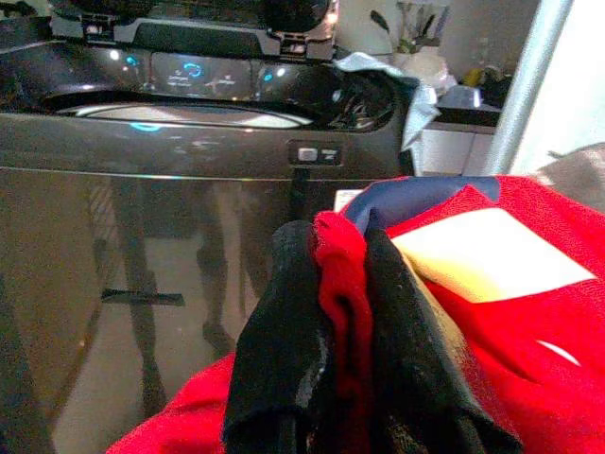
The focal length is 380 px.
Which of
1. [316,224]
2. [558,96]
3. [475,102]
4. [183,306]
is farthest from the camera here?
[475,102]

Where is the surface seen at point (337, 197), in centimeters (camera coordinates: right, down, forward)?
(3.7, -2.6, 39.1)

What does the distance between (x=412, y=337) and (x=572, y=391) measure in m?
0.051

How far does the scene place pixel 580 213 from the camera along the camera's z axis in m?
0.106

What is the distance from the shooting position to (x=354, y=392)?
61 millimetres

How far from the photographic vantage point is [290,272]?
0.219ft

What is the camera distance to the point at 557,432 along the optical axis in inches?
2.76

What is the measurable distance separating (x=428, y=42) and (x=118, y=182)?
1.227 m

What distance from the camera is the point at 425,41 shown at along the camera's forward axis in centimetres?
127.3

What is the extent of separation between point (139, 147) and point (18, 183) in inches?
4.87

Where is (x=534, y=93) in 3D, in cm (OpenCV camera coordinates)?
(20.4, -11.3, 33.0)

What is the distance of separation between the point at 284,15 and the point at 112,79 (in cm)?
31.9

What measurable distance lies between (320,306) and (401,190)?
2.02 inches

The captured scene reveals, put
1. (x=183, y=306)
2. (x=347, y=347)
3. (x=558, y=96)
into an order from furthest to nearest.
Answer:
(x=183, y=306), (x=558, y=96), (x=347, y=347)

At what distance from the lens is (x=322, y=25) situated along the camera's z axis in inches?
26.01

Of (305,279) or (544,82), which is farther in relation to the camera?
(544,82)

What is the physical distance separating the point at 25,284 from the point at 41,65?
0.349m

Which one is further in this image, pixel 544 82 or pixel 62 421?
pixel 62 421

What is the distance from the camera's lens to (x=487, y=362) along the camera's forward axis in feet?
0.287

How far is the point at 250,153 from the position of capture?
1.192 feet

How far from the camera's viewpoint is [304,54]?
26.87 inches

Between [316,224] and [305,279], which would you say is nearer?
[305,279]

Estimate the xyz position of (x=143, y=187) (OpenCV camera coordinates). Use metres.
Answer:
(-0.153, -0.034, 0.370)
